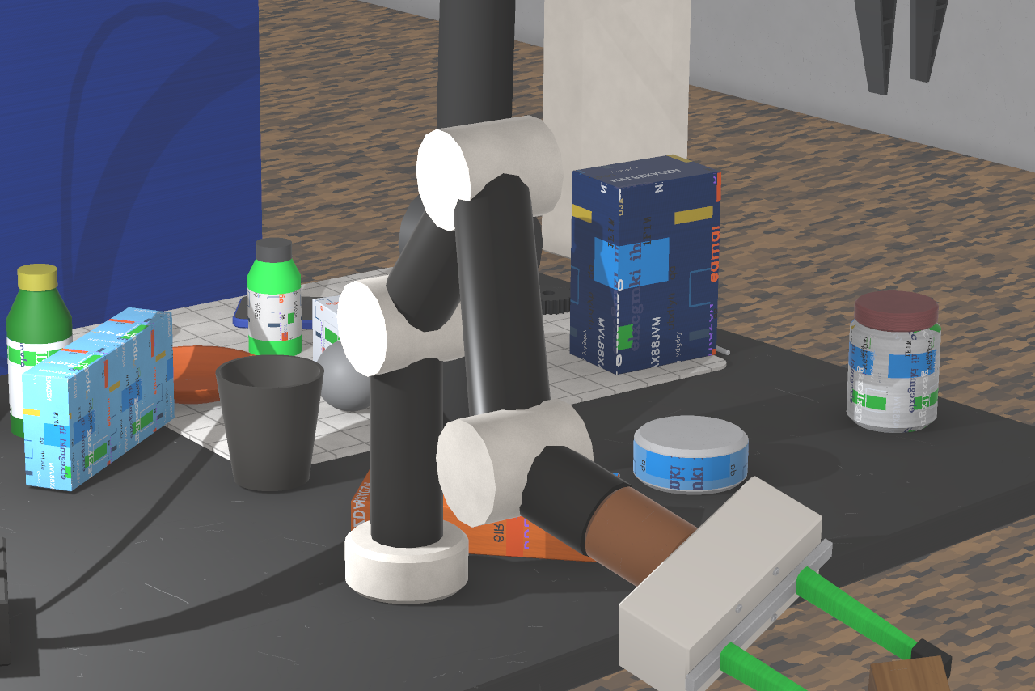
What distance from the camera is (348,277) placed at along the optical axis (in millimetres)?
2915

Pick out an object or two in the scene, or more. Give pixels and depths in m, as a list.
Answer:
- can [690,455]: 2.389 m
- jar [893,362]: 2.512 m

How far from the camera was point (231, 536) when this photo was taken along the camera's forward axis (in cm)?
231.2

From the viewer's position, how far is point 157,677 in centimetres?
207.6

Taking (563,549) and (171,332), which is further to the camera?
(171,332)

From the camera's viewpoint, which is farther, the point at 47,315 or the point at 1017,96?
the point at 1017,96

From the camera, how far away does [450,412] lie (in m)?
2.382

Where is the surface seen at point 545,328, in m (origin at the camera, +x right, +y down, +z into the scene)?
(0.024, -0.014, 2.774)

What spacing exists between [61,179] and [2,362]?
180mm

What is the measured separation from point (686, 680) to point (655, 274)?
88.5cm

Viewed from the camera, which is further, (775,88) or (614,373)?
(775,88)

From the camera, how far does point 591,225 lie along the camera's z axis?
2650 mm

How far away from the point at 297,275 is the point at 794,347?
233.3 cm

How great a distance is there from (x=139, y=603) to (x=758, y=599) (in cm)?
53.2

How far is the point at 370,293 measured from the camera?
7.018 feet

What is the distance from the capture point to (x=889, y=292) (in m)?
2.558

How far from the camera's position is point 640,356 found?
2.665m

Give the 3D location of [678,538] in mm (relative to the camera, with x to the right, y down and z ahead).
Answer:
(91, 109, 1845)
